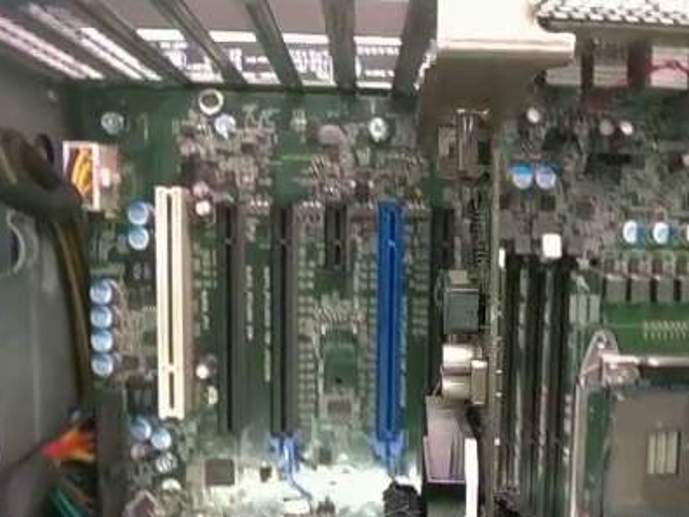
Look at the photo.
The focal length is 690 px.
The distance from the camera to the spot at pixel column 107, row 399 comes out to 26.3 centimetres.
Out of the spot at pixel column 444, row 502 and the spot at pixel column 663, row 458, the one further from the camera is the spot at pixel column 663, row 458.
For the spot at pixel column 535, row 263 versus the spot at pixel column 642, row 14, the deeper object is the spot at pixel column 535, row 263.
